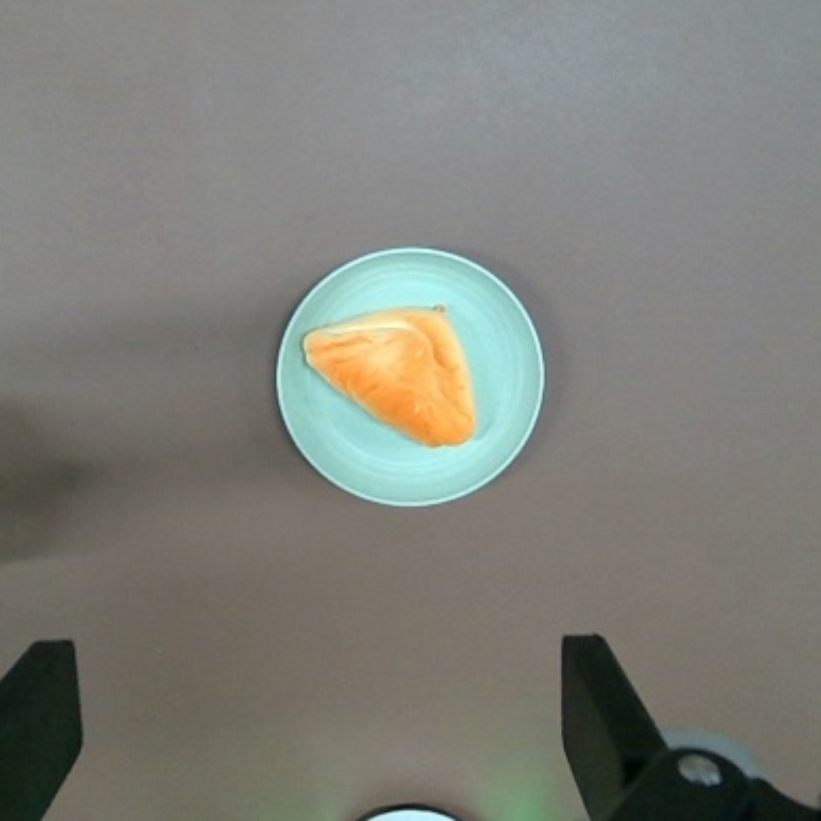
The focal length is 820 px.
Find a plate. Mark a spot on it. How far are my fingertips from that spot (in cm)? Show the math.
Where the fingertips would meet: at (328, 629), depth ≈ 15.5 cm
Plate: at (366, 458), depth ≈ 64.2 cm
Ahead = object depth − fingertip depth = 64.2 − 15.5 = 48.7 cm
Right of the fingertips ≈ 0.0 cm
Down from the fingertips ≈ 3.3 cm
Total distance = √(ahead² + right² + down²) = √(48.7² + 0.0² + 3.3²) = 48.8 cm
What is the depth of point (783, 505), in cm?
66.0
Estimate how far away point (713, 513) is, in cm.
66.2
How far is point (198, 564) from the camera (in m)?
0.674
